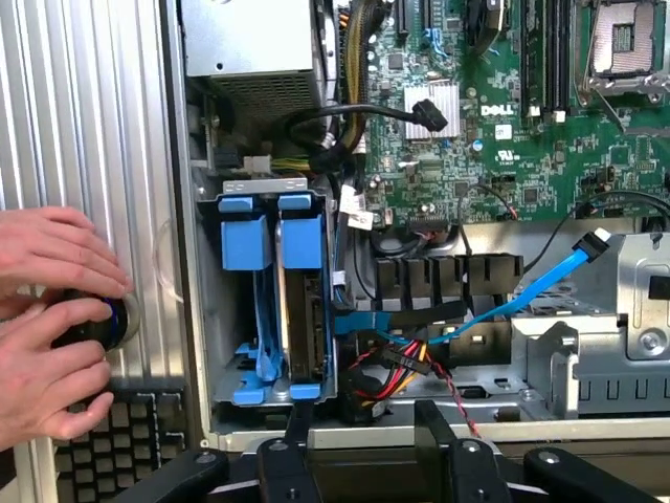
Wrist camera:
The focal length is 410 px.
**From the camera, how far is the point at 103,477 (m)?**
Estimated at 0.377m.

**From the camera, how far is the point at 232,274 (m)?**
About 0.272m from the camera.

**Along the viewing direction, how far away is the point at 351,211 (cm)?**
Roughly 29.6cm.

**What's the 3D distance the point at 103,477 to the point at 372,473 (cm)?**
Approximately 29.8cm.

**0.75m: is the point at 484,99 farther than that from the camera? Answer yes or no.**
No.

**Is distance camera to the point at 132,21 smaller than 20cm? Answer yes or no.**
No.

